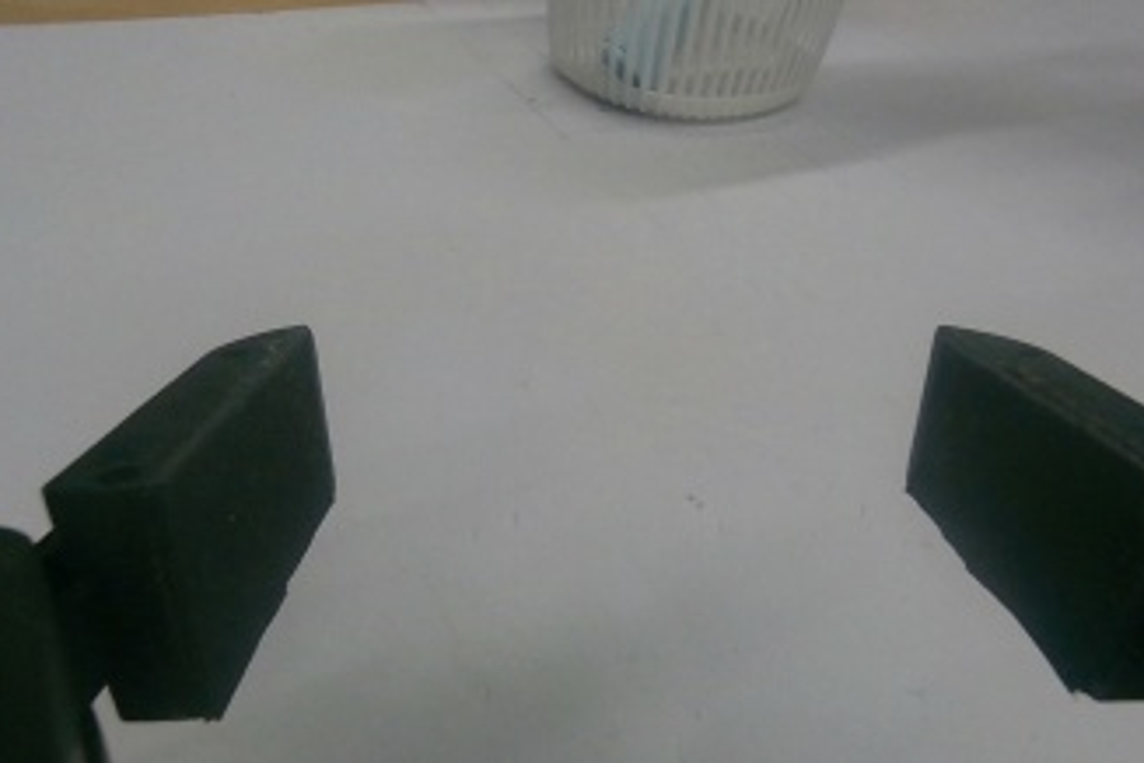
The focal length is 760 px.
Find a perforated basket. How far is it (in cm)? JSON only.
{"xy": [694, 61], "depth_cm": 29.9}
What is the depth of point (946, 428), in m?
0.097
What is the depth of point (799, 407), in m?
0.209
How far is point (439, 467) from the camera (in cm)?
18.0
